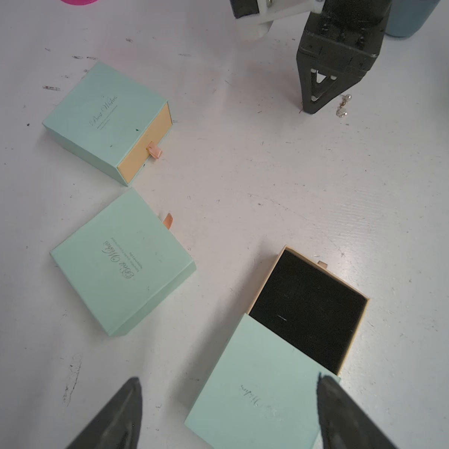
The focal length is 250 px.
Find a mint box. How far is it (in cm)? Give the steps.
Pixel: (122, 260)
Opposite edges: (81, 298), (167, 229)
Apparent size = √((167 - 81)² + (298 - 229)²) = 110 px
Real size ≈ 8.9 cm
Depth = focal length · real size / apparent size = 250 · 8.9 / 110 = 20.2 cm
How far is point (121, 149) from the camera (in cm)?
24.1
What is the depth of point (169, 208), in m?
0.27
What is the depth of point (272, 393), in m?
0.20
